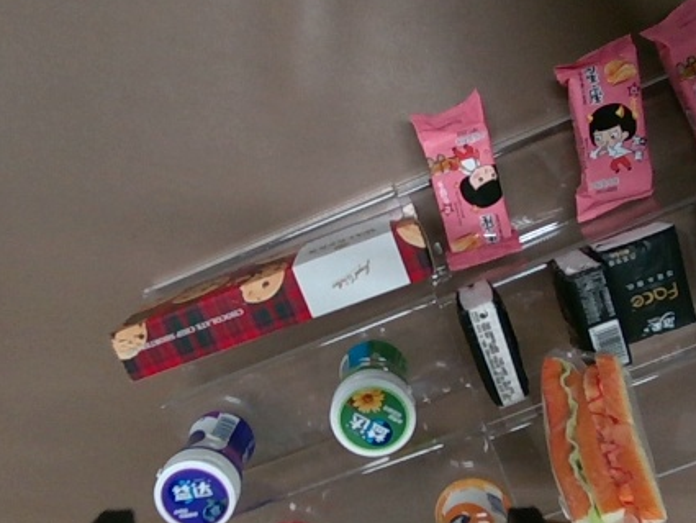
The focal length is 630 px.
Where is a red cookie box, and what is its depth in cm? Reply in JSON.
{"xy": [377, 256], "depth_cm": 43.5}
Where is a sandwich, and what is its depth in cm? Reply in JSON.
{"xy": [598, 456], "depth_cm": 34.2}
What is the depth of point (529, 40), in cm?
50.3
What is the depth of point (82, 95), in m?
0.523
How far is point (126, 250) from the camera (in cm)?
55.3
